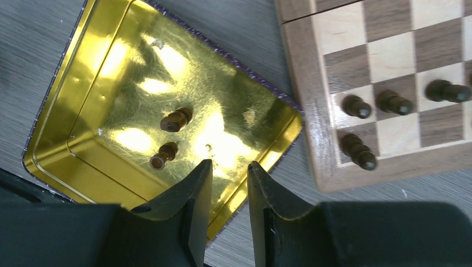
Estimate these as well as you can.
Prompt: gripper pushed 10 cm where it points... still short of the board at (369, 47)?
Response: No

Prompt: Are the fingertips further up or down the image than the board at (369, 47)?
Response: The fingertips are further down in the image.

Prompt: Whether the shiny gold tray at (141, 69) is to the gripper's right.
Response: No

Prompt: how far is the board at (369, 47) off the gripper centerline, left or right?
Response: Estimate: 10.1 cm to the right.

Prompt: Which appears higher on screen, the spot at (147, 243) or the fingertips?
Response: The fingertips are higher in the image.

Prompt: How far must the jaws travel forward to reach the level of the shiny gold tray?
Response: The shiny gold tray is 10.0 cm ahead.

